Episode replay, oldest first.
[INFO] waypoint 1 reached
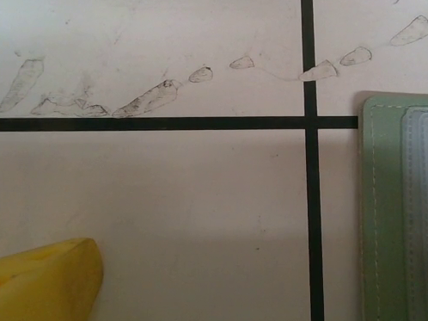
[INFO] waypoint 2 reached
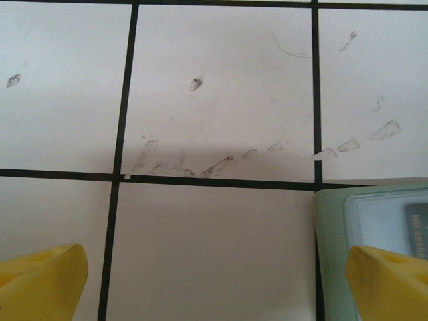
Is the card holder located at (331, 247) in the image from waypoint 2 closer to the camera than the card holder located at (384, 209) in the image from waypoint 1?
No.
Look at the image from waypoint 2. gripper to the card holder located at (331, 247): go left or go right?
Right.
